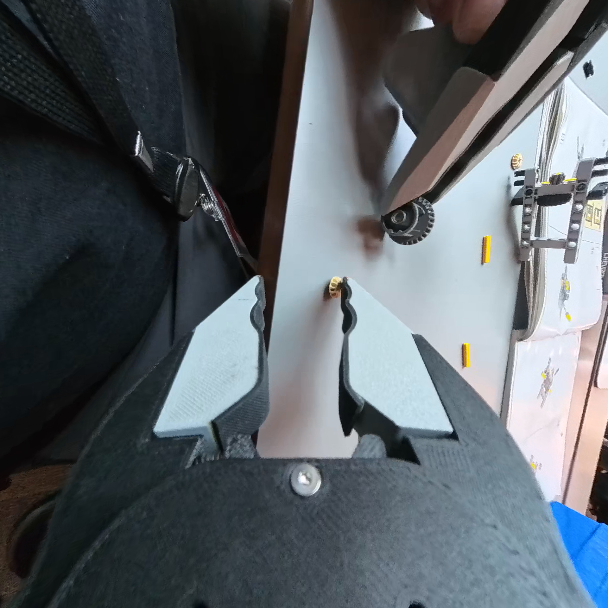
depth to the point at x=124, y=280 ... 4.2 inches.
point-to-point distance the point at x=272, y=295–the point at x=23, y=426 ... 4.4 inches.
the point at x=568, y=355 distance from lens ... 13.5 inches.
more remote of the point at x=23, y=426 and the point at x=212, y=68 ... The point at x=212, y=68.
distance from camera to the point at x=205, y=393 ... 2.8 inches.
